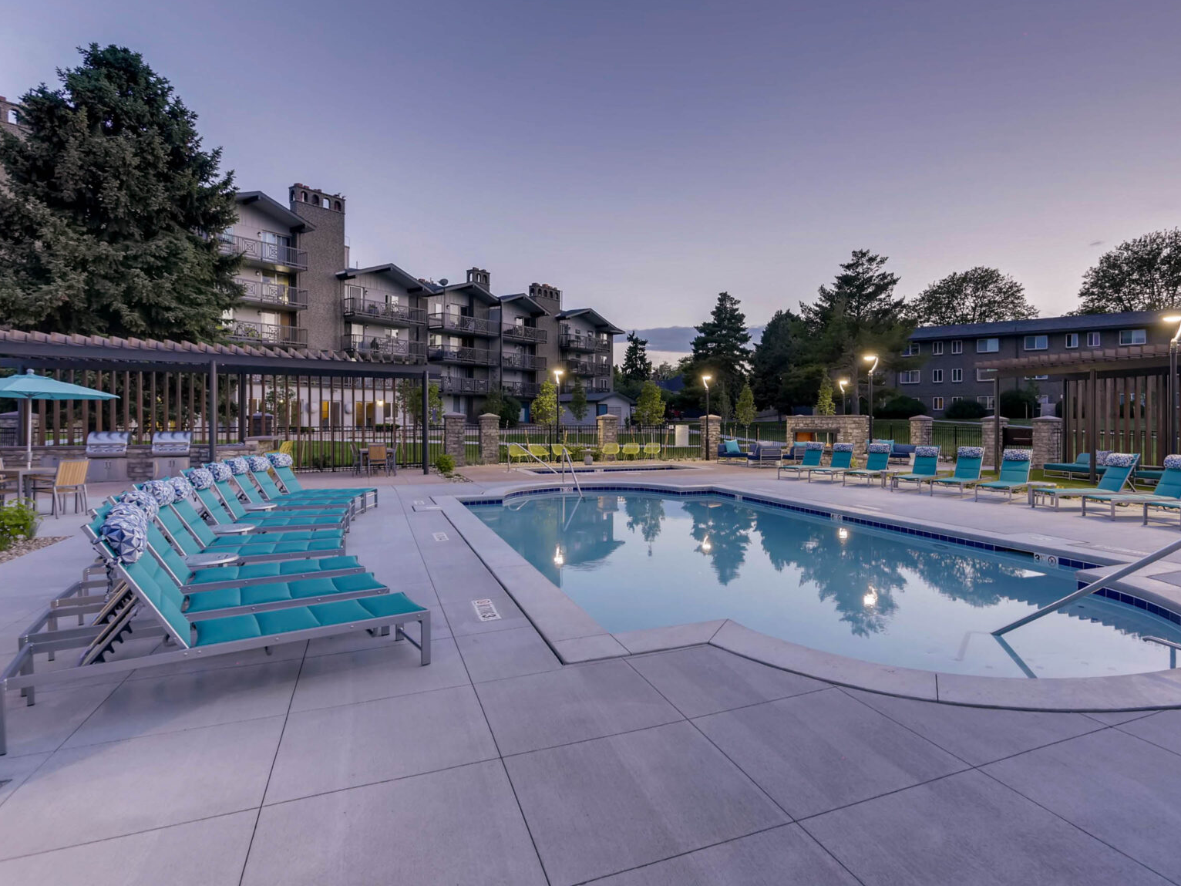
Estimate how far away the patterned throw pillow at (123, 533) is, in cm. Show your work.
Edge pixels: (124, 503), (124, 564)
Real span ≈ 32.3 cm
Span in pixels = 564 - 503 = 61 px
Focal length ≈ 620 px
Depth = focal length · real span / span in pixels = 620 · 32.3 / 61 = 328.3 cm
